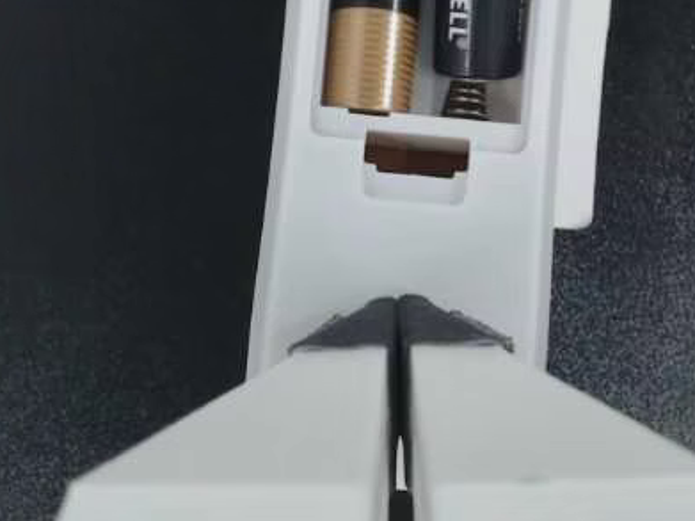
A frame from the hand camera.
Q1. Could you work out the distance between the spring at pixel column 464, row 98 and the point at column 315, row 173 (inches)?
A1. 1.1 in

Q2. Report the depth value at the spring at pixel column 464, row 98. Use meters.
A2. 0.178 m

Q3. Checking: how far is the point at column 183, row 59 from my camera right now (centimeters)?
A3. 20.0 cm

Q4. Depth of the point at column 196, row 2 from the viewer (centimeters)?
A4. 19.9 cm

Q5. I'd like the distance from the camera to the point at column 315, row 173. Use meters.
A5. 0.172 m

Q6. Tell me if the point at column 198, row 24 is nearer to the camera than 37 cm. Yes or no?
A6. Yes

